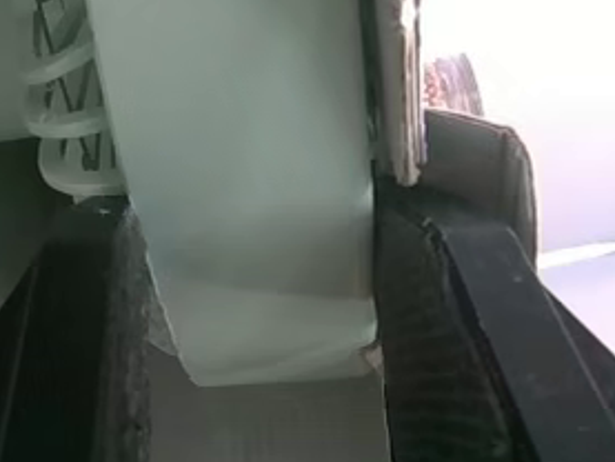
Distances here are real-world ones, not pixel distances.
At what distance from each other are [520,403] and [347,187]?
0.098 ft

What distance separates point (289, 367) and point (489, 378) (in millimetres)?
45

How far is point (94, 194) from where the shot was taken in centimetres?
8.8

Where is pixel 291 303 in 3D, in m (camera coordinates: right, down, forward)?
(-0.002, 0.008, 0.098)

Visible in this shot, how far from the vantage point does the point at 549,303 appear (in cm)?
7.2

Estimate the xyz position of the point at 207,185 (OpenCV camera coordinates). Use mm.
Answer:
(-10, -4, 88)

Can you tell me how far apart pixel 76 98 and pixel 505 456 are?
0.174ft

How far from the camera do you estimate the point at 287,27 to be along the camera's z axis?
8.0cm

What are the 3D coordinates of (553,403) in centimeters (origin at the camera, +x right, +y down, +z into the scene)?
(1.7, 1.2, 6.5)

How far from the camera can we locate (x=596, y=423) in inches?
2.54

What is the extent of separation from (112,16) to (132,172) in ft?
0.052

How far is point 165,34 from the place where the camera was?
0.259 ft

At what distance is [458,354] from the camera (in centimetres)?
7.0

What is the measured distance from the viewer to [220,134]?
0.277ft

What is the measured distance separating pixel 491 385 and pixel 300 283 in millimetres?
34

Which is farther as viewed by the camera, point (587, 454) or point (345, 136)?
point (345, 136)

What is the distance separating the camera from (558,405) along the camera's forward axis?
65mm

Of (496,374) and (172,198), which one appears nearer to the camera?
(496,374)

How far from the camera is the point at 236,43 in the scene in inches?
3.15

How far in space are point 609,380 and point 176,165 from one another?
0.140 feet
